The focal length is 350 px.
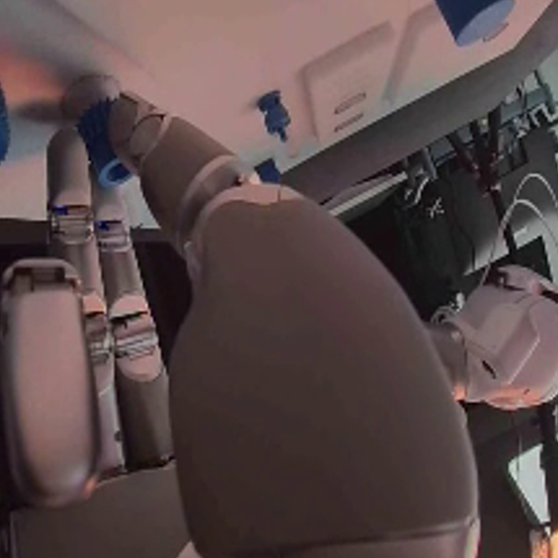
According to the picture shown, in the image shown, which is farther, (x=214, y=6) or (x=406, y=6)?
(x=406, y=6)

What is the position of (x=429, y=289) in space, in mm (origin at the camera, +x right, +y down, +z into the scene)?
(1059, 62, 2403)

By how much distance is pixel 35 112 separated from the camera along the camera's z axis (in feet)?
0.316

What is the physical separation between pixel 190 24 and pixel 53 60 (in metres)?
0.044

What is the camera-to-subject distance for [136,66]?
10.4 centimetres

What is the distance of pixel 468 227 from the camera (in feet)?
4.758

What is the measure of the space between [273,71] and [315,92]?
0.036m

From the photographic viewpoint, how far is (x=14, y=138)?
10.0cm

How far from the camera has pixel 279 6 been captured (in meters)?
0.109

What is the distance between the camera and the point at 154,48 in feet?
0.319

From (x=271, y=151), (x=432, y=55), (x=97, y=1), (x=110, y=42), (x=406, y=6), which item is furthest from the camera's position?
(x=271, y=151)

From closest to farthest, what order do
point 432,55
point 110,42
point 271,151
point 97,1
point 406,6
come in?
point 97,1
point 110,42
point 406,6
point 432,55
point 271,151

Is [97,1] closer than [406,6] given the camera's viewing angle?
Yes

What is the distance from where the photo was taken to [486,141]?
78.4cm

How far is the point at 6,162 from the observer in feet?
0.358

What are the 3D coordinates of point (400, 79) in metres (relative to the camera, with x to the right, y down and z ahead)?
(0.089, -0.107, 0.226)

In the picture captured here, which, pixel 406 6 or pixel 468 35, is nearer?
pixel 468 35

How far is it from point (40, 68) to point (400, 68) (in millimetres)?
208

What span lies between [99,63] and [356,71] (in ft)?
0.453

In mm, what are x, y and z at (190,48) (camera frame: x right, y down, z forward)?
(-28, -64, 108)

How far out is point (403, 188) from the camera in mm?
1651

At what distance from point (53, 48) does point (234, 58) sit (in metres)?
0.072

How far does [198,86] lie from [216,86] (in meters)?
0.011
